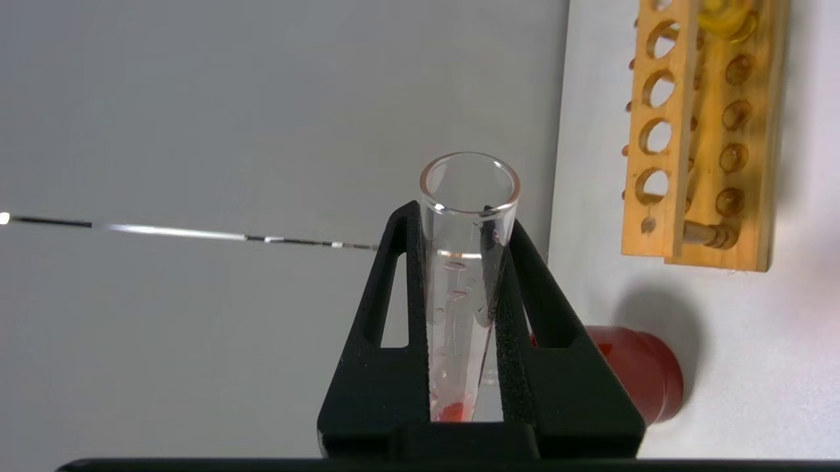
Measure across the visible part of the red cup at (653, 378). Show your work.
Physical span ≈ 7.2 cm
Opposite edges: (620, 327), (676, 414)
Span in the image = √((676 - 620)² + (414 - 327)²) = 103 px
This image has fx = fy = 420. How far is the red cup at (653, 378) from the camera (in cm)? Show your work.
Depth = focal length · physical span / span in the image = 420 · 7.2 / 103 = 29.4 cm
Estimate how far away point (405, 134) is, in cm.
41.7
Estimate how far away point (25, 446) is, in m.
0.324
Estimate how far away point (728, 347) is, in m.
0.284
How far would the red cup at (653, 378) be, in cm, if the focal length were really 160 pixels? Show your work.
Depth = focal length · physical span / span in the image = 160 · 7.2 / 103 = 11.2 cm
